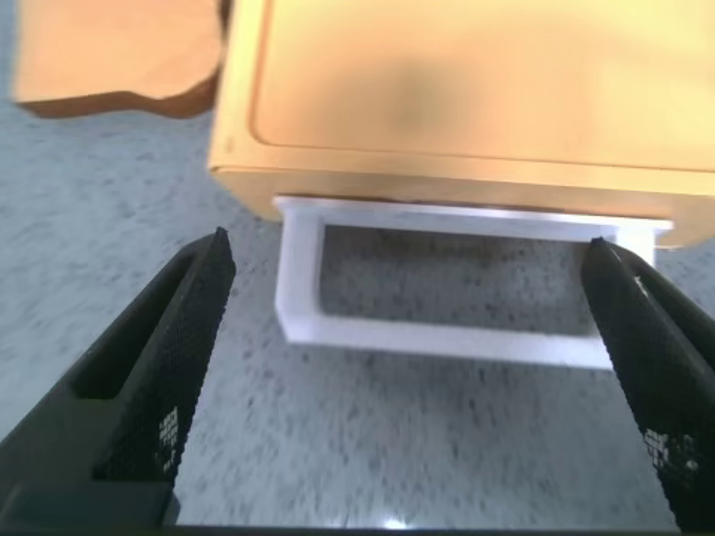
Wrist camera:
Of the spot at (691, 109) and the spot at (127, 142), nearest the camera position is the spot at (691, 109).
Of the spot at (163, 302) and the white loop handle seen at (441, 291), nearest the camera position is the spot at (163, 302).
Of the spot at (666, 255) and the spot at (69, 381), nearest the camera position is the spot at (69, 381).
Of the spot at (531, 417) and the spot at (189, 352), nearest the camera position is the spot at (189, 352).
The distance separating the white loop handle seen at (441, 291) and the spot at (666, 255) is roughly 0.108m.
